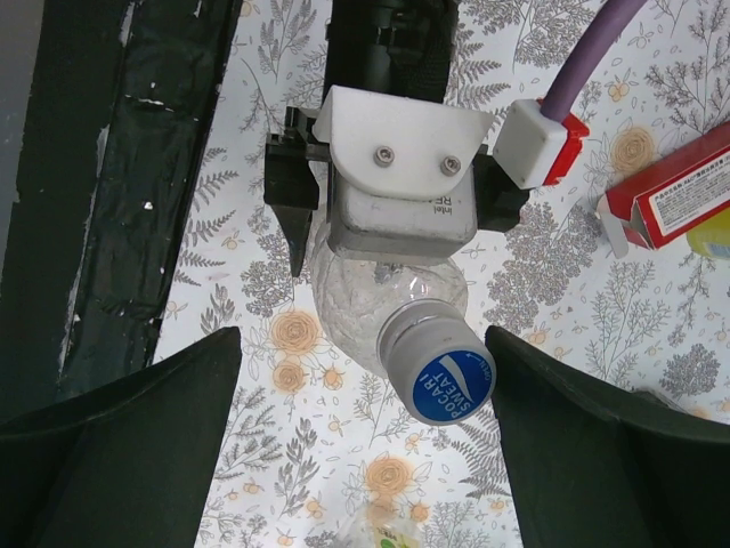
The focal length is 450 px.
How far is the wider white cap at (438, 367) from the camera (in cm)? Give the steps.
Physical span ≈ 3.7 cm
Opposite edges: (398, 311), (471, 413)
Span in the image = √((471 − 398)² + (413 − 311)²) = 125 px
Depth = focal length × physical span ÷ span in the image = 450 × 3.7 ÷ 125 = 13.3 cm
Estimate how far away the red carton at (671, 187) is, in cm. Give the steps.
Physical span ≈ 6.0 cm
Opposite edges: (657, 162), (694, 227)
Span in the image = √((694 − 657)² + (227 − 162)²) = 75 px
Depth = focal length × physical span ÷ span in the image = 450 × 6.0 ÷ 75 = 36.0 cm
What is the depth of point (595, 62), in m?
0.105
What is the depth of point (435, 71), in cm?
18.8
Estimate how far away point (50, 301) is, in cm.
35.7
